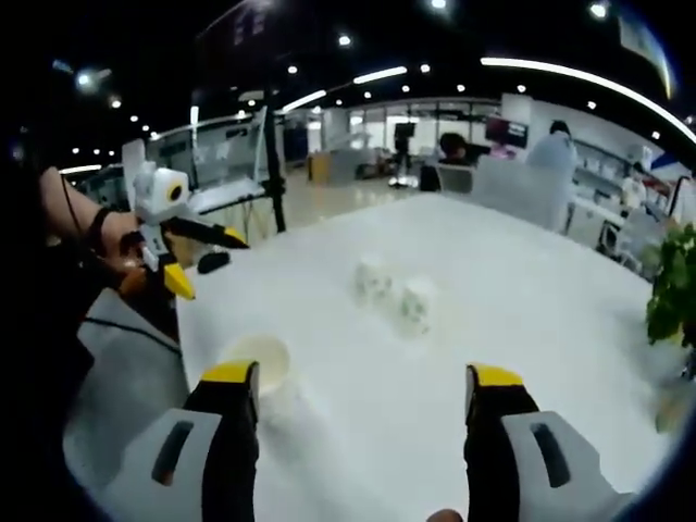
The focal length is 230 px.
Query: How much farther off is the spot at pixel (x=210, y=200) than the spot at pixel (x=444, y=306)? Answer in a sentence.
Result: I'd say 0.19 m.
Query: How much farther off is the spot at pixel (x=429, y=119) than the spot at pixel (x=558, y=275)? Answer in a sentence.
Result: I'd say 4.19 m.
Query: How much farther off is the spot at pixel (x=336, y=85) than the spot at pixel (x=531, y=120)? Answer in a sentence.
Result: I'd say 1.19 m.
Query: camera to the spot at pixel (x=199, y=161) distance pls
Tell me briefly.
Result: About 4.19 m.
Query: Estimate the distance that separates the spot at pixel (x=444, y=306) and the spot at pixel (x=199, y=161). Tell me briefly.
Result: Estimated: 6.13 m.
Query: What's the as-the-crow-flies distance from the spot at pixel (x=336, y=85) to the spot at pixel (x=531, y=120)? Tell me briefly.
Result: About 4.27 m.
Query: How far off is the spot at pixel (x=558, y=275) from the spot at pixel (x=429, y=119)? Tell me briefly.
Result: Just about 5.62 m.
